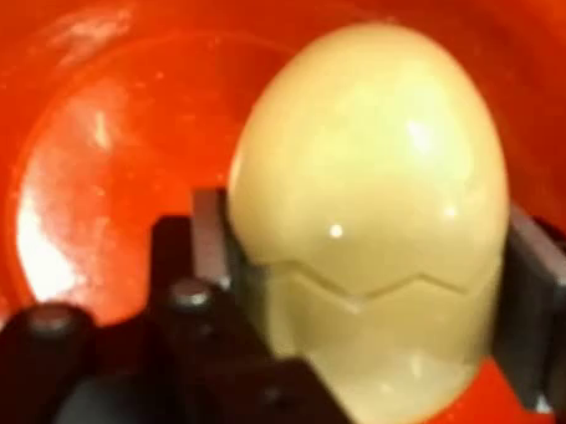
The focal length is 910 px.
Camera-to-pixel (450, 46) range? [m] About 0.174 metres.
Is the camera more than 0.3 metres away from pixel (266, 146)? No.
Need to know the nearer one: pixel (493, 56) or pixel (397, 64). Pixel (397, 64).
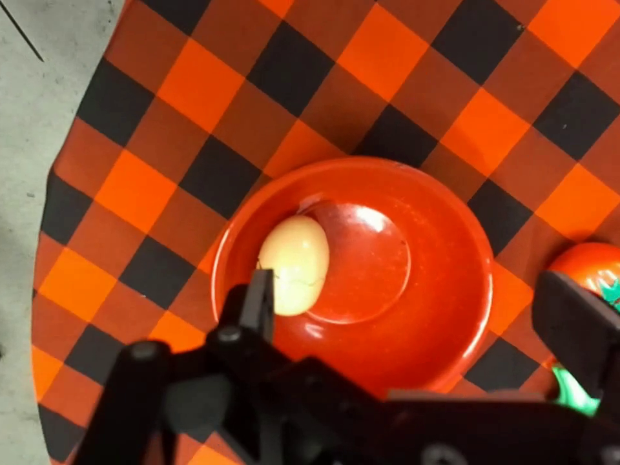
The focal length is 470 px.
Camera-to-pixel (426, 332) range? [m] About 0.312 metres.
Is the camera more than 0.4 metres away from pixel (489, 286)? No.
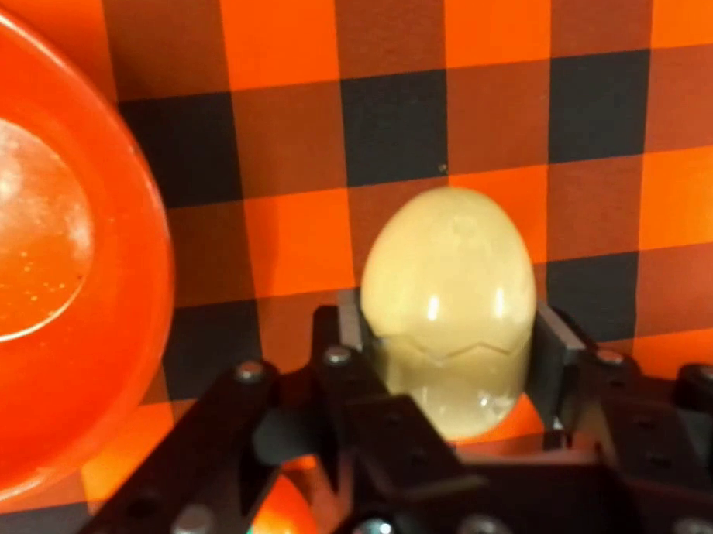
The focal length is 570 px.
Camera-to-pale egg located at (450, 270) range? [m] About 0.146 metres.
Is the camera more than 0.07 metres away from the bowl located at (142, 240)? Yes.
